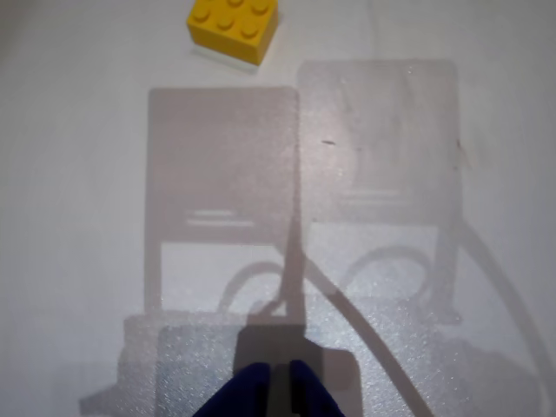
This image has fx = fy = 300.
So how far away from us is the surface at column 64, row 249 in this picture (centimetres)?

10.2 centimetres

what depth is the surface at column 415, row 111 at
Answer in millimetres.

96 millimetres

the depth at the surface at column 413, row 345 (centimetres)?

9.3 centimetres

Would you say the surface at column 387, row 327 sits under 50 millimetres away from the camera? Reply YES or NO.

NO

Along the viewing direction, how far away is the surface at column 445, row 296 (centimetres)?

9.3 centimetres

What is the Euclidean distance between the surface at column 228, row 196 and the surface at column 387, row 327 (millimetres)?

65 millimetres

